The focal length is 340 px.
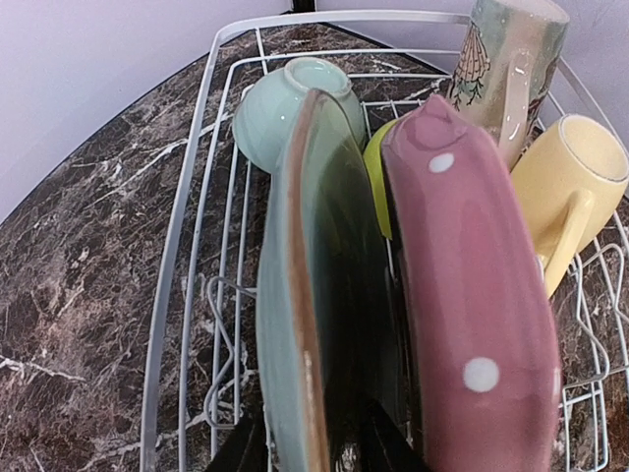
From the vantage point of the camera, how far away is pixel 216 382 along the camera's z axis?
228 mm

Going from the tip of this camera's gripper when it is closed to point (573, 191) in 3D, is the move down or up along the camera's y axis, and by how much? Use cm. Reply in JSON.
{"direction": "up", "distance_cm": 7.8}

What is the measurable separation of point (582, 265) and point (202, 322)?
336 millimetres

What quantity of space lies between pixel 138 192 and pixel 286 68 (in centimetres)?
20.1

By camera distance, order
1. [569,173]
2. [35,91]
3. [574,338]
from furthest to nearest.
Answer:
[35,91] → [574,338] → [569,173]

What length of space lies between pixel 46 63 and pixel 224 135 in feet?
0.86

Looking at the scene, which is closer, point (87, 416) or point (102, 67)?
point (87, 416)

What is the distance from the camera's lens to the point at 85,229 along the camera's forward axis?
1.011 ft

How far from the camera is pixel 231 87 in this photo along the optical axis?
388 millimetres

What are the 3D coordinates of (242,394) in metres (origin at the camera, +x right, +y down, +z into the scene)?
(-0.046, 0.115, 0.225)

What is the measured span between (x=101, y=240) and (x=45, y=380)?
15.3cm

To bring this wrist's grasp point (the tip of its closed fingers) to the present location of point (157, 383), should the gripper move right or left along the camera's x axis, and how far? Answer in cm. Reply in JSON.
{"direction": "left", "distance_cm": 11.9}

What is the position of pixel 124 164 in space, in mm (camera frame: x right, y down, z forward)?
(-209, -83, 344)

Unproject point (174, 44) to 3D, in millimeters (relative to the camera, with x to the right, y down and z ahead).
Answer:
(-194, -283, 415)

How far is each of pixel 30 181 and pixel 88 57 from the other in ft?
0.62

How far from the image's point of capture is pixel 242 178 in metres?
0.32

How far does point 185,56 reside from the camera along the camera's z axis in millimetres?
441

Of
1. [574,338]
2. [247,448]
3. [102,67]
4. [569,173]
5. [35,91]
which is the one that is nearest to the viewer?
[247,448]

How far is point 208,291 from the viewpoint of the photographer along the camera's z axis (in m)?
0.26

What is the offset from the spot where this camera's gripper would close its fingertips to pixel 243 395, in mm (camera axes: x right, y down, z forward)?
(-48, 61, 132)

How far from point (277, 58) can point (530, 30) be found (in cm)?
32.8

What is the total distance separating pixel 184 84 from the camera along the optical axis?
40.5 centimetres

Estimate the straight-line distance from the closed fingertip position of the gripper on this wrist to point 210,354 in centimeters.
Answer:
17.0

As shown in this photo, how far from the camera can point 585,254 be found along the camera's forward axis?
0.24m

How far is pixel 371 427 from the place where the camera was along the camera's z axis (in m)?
0.08

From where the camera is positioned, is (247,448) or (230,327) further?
(230,327)
